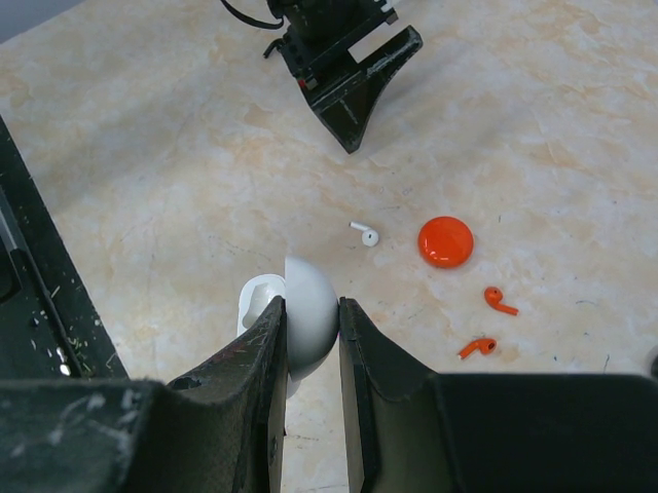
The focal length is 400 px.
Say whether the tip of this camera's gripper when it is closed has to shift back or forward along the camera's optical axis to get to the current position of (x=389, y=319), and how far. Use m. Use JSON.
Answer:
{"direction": "forward", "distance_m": 0.206}

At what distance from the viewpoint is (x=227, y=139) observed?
1.447 ft

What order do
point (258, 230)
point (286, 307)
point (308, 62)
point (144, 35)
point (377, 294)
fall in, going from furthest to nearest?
1. point (144, 35)
2. point (258, 230)
3. point (377, 294)
4. point (308, 62)
5. point (286, 307)

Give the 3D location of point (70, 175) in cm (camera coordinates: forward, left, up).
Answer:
(44.1, 28.6, 8.3)

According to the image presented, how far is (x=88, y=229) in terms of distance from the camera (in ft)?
1.356

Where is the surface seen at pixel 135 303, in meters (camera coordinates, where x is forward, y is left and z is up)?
(0.379, 0.183, -0.051)

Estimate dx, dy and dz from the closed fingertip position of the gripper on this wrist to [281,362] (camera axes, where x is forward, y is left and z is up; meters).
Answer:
(-0.031, 0.010, -0.013)

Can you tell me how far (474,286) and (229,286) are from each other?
22.4 centimetres

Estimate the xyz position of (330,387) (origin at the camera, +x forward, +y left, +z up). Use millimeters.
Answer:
(337, -1, -116)

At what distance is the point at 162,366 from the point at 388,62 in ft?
1.047

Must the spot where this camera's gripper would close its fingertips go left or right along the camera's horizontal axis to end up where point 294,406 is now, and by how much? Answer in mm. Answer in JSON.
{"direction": "left", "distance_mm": 25}

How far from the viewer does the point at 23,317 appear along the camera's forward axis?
37.9cm

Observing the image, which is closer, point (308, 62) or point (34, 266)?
point (308, 62)

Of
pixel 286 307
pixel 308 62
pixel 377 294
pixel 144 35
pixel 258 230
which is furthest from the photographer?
pixel 144 35

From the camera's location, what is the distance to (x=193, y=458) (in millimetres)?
49

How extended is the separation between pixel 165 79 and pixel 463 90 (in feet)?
1.145

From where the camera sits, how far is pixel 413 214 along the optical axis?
0.391 meters

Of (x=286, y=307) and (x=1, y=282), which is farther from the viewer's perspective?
(x=1, y=282)

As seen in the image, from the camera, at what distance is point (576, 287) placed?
1.156 feet

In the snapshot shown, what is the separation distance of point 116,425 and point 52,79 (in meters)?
0.614

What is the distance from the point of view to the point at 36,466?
2.9 cm

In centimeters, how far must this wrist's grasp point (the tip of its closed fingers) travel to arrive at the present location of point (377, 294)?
22.1

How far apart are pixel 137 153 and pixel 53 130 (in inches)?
4.59

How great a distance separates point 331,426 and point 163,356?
16.0 centimetres

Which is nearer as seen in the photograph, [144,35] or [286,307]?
[286,307]

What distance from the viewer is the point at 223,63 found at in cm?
48.4

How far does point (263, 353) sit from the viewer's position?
91 mm
